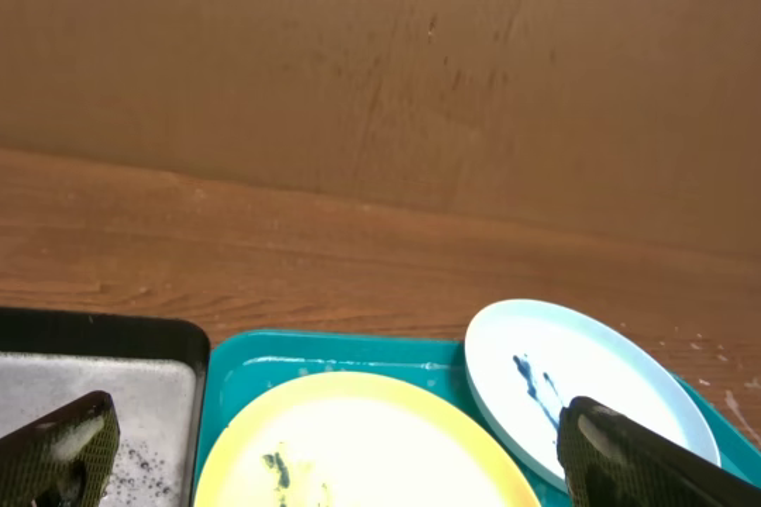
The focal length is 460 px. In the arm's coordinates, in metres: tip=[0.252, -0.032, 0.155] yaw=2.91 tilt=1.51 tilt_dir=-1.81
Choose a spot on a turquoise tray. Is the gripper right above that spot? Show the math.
Turquoise tray: pixel (264, 358)
Spot straight below the gripper: below the image
Error right in the image ≈ -0.018 m
Error up in the image ≈ 0.187 m
Image right, in the arm's axes = (cos(yaw), sin(yaw)) = (cos(2.91), sin(2.91)) = (-0.973, 0.230)
Image up, in the arm's axes = (-sin(yaw), cos(yaw)) = (-0.230, -0.973)
Move = error right × image right + error up × image up = -0.018 × (-0.973, 0.230) + 0.187 × (-0.230, -0.973) = (-0.025, -0.186) m
Target = tip + move = (0.252, -0.032) + (-0.025, -0.186) = (0.227, -0.218) m
Distance to move = √((-0.025)² + (-0.186)²) = 0.188 m
Lined up (within 0.02 m)? 0.188 ≥ 0.02, so no
